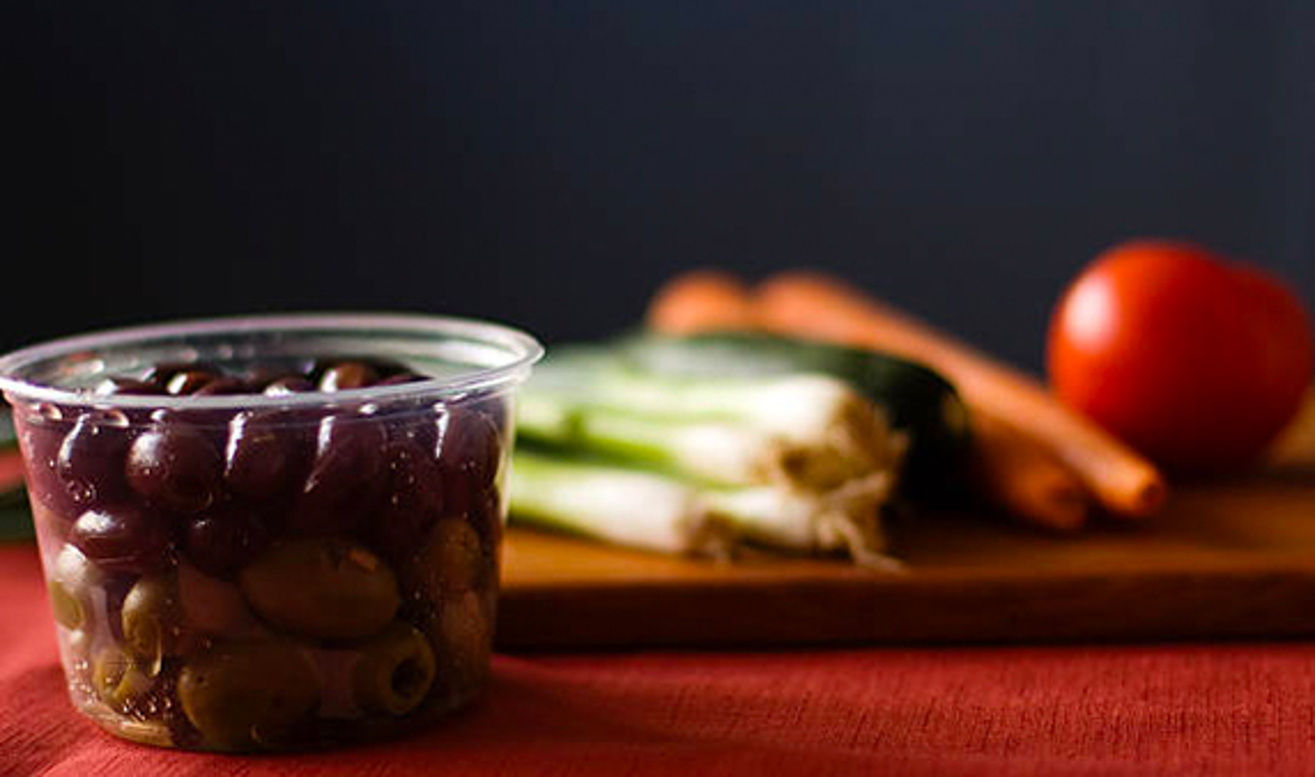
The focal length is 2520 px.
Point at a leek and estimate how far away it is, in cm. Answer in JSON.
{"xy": [700, 511], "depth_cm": 60.4}
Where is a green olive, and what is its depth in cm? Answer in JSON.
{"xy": [323, 589], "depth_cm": 48.3}
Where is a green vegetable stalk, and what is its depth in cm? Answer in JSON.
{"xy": [704, 460], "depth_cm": 63.8}
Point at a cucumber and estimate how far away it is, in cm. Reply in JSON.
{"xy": [847, 364], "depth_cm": 67.4}
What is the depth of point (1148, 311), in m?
0.681
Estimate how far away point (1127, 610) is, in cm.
57.1
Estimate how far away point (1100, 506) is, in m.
0.650
